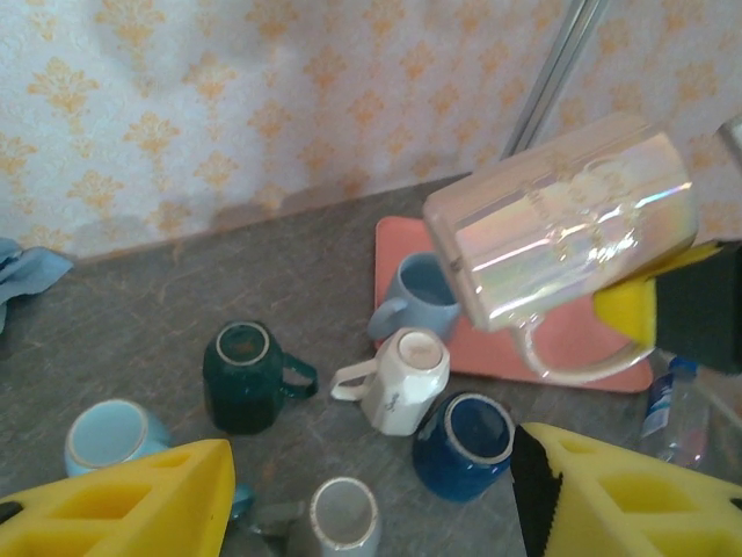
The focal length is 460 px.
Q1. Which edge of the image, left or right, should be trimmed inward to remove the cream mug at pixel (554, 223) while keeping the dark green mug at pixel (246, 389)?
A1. right

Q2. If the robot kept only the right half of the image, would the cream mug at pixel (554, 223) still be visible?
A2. yes

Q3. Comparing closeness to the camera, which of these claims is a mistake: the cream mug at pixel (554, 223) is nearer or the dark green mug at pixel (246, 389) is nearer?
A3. the dark green mug is nearer

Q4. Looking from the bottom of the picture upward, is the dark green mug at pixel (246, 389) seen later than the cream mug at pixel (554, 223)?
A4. no

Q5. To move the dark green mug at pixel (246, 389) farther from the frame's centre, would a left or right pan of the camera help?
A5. right

